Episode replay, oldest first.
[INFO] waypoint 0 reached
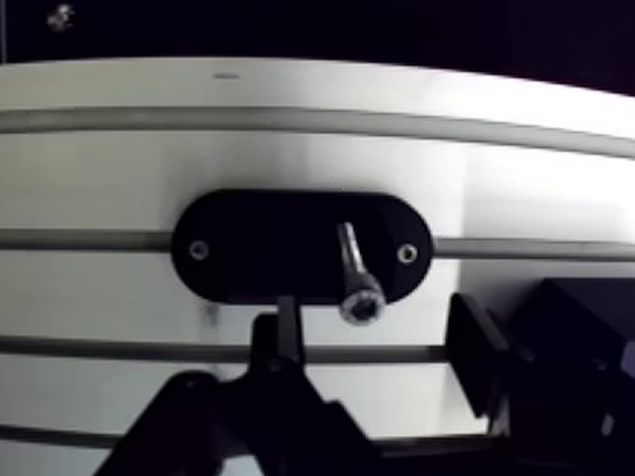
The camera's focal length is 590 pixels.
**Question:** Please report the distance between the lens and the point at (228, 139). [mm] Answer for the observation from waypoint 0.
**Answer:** The range from the camera to the point at (228, 139) is 226 mm.

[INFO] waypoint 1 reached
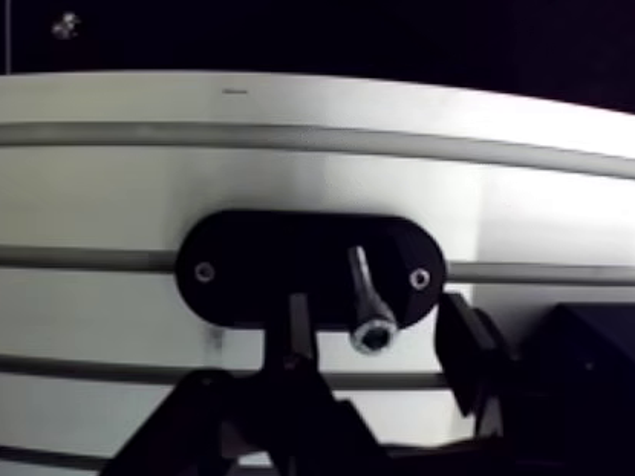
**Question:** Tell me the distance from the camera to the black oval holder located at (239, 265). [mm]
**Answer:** The scene depth at the black oval holder located at (239, 265) is 216 mm.

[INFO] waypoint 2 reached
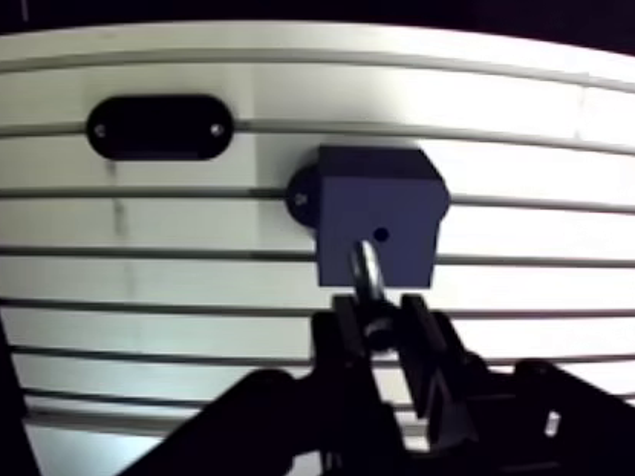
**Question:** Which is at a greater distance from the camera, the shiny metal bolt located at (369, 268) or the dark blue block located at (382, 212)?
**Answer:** Of the shiny metal bolt located at (369, 268) and the dark blue block located at (382, 212), the one farther from the camera is the dark blue block.

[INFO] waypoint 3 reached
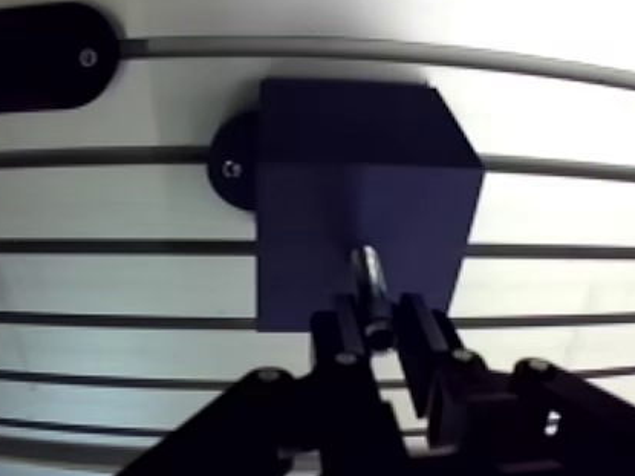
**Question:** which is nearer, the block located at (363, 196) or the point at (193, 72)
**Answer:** Of the two, the block located at (363, 196) and the point at (193, 72), the one nearest the camera is the block located at (363, 196).

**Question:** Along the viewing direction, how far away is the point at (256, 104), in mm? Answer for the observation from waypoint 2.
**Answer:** The distance between the camera and the point at (256, 104) comes out to 395 mm.

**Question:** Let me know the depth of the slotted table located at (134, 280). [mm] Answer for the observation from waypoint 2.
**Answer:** The slotted table located at (134, 280) is at a depth of 448 mm.

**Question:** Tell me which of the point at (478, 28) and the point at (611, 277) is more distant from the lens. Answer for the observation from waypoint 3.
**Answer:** Between the point at (611, 277) and the point at (478, 28), the one that lies farther from the camera is the point at (611, 277).

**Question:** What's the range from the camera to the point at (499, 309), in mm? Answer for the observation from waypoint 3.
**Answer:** Measured from the camera, the point at (499, 309) is 322 mm away.

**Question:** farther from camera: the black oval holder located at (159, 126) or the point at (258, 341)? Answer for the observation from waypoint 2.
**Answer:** Between the point at (258, 341) and the black oval holder located at (159, 126), the one that lies farther from the camera is the point at (258, 341).

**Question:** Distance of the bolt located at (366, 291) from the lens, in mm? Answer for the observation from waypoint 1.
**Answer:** The bolt located at (366, 291) is at a depth of 191 mm.

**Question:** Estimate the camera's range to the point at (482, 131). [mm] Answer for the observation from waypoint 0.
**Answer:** Along the camera's viewing axis, the point at (482, 131) is 241 mm out.

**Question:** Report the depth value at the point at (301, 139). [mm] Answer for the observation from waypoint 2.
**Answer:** The photo places the point at (301, 139) at a depth of 407 mm.

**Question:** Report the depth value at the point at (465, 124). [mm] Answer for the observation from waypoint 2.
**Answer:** The point at (465, 124) has a depth from the camera of 406 mm.

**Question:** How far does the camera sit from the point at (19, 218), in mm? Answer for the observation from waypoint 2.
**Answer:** The camera sees the point at (19, 218) at a depth of 420 mm.

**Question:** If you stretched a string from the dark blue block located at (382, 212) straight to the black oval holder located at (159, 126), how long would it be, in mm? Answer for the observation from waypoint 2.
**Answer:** The dark blue block located at (382, 212) and the black oval holder located at (159, 126) are 162 mm apart.

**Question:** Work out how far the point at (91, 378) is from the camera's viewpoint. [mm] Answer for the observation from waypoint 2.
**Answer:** The camera sees the point at (91, 378) at a depth of 487 mm.

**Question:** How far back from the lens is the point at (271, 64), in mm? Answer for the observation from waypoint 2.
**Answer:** Looking through the camera, the point at (271, 64) is about 384 mm away.

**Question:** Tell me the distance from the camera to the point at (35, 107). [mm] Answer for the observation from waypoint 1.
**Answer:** The estimated depth of the point at (35, 107) from the camera is 204 mm.

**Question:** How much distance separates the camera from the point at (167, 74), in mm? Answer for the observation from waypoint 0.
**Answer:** The distance between the lens and the point at (167, 74) is 216 mm.

